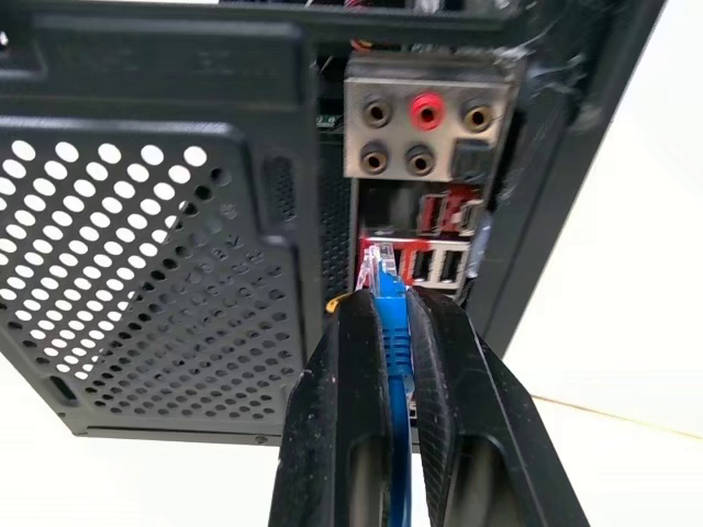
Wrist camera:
From the camera's viewpoint, the closer of the point at x=363, y=113 and the point at x=25, y=337 is the point at x=363, y=113.
As for the point at x=469, y=159 and the point at x=74, y=385, the farther away is the point at x=74, y=385.
The camera is separated from the point at x=428, y=339 by 7 cm.
The direct distance between the point at x=363, y=113 and the point at x=74, y=385 works out to 16 cm.
The range from the camera to the point at x=490, y=312 is 13 cm.
The point at x=21, y=290 appears at a camera distance of 14 cm.
